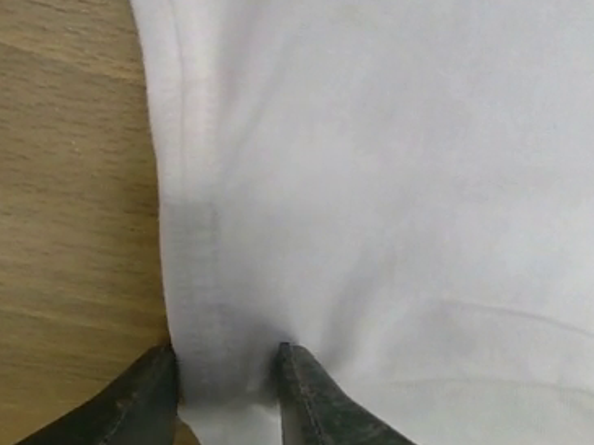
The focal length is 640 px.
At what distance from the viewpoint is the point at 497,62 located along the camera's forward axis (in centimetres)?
13.1

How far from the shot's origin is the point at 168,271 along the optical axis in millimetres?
137

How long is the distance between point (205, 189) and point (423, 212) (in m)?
0.047

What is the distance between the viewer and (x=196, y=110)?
0.420 feet

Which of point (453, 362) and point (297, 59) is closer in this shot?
point (297, 59)

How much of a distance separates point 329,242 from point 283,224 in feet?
0.035

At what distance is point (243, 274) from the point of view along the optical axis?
0.457 feet

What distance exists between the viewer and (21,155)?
130 millimetres

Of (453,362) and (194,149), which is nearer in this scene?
(194,149)

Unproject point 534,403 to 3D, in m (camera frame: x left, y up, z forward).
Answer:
(-0.059, -0.045, 0.158)

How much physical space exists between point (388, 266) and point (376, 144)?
0.089 ft

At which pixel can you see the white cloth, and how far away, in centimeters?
[458,132], 13.5 centimeters

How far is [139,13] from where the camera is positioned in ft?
0.399

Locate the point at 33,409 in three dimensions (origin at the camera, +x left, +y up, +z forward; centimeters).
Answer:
(6.5, -4.6, 14.8)

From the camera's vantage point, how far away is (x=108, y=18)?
12.4cm

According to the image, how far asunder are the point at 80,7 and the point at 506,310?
0.364 feet

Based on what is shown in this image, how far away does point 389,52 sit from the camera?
0.422 feet
